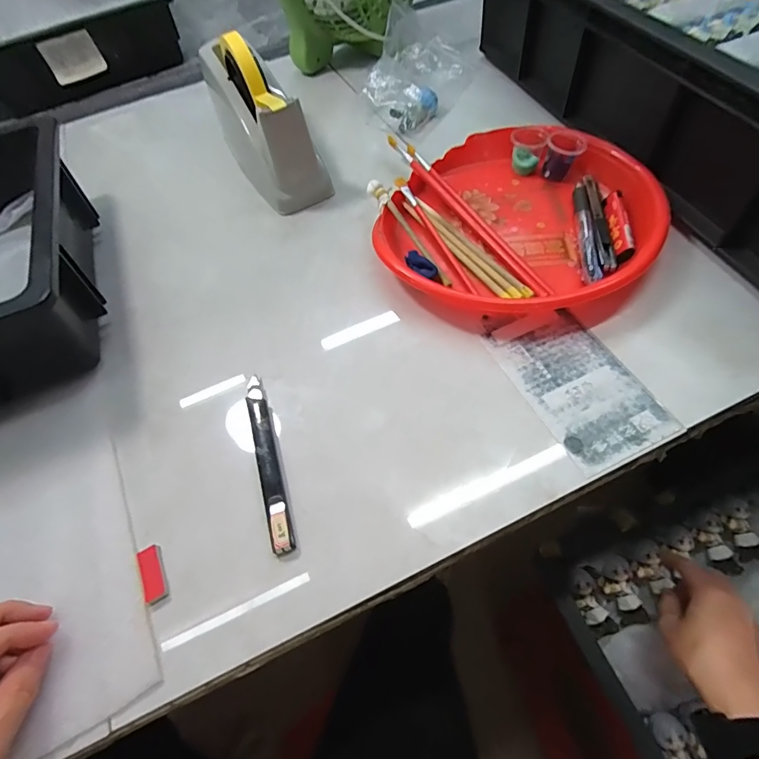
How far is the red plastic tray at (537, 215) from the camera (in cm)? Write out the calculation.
Edges: (376, 218), (668, 233)
Physical size parallel to the image plane ≈ 27.4 cm
Size in the image = √((668 − 376)² + (233 − 218)²) = 292 px
Focal length ≈ 440 px
Depth = focal length × physical size ÷ size in the image = 440 × 27.4 ÷ 292 = 41.3 cm
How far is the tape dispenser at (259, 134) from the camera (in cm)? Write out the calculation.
Edges: (227, 32), (299, 211)
Physical size parallel to the image plane ≈ 21.4 cm
Size in the image = √((299 − 227)² + (211 − 32)²) = 193 px
Depth = focal length × physical size ÷ size in the image = 440 × 21.4 ÷ 193 = 48.8 cm
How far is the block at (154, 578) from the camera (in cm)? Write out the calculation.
Edges: (147, 547), (158, 602)
Physical size parallel to the image plane ≈ 3.6 cm
Size in the image = √((158 − 147)² + (602 − 547)²) = 56 px
Depth = focal length × physical size ÷ size in the image = 440 × 3.6 ÷ 56 = 28.3 cm
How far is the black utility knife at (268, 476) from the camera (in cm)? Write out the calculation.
Edges: (253, 374), (285, 555)
Physical size parallel to the image plane ≈ 13.4 cm
Size in the image = √((285 − 253)² + (555 − 374)²) = 184 px
Depth = focal length × physical size ÷ size in the image = 440 × 13.4 ÷ 184 = 32.0 cm
